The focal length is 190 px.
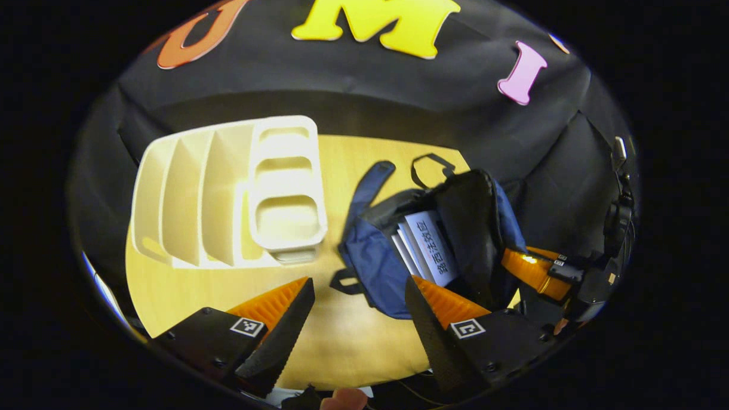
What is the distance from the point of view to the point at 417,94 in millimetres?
402

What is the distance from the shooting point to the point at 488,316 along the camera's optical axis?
2.57 inches

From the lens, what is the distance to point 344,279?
1.079 feet

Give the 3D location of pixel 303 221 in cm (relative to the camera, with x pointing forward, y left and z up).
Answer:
(25.1, 8.4, -2.6)

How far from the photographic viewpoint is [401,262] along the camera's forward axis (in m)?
0.34

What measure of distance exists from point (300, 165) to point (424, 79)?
39.4cm

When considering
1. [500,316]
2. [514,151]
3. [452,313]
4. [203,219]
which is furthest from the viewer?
[514,151]

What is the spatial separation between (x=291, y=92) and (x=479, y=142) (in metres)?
0.63

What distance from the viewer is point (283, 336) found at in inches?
2.80

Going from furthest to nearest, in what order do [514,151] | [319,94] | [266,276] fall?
[514,151]
[319,94]
[266,276]

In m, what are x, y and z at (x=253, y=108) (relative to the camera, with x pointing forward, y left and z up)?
(0.349, 0.273, 0.268)

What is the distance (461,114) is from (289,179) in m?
0.53

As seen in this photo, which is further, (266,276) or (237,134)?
(266,276)

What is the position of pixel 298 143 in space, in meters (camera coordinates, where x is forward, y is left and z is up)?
(0.268, 0.102, 0.109)

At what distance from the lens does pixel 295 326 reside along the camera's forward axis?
0.09 metres

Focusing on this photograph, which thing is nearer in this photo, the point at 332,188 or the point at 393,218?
the point at 393,218

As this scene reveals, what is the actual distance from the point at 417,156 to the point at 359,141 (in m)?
0.20

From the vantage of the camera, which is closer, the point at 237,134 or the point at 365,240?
the point at 237,134

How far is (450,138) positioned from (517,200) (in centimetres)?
42.0

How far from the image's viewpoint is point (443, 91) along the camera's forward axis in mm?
385

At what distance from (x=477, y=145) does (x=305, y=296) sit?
724 millimetres

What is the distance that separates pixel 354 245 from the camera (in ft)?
1.11

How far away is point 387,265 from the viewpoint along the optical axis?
1.081 feet
